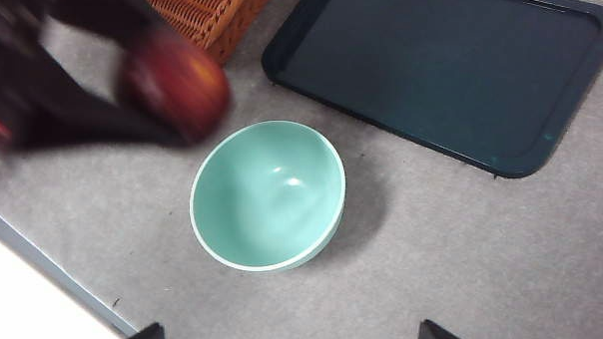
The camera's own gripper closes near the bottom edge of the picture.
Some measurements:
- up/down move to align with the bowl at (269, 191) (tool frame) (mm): down 39
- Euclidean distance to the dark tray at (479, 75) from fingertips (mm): 330
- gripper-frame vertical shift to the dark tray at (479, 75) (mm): up 55
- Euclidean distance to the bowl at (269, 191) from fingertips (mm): 271
